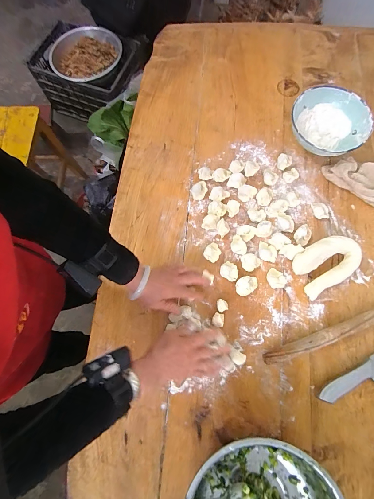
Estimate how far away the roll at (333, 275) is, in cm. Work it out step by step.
Edges: (304, 288), (361, 251)
Real size ≈ 14.6 cm
Size in the image = √((361 − 304)² + (288 − 251)²) = 68 px
Focal length ≈ 260 px
Depth = focal length × real size ÷ size in the image = 260 × 14.6 ÷ 68 = 55.8 cm
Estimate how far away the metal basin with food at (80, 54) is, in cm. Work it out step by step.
Edges: (48, 54), (122, 54)
Real size ≈ 36.6 cm
Size in the image = 122 − 48 = 74 px
Depth = focal length × real size ÷ size in the image = 260 × 36.6 ÷ 74 = 128.6 cm
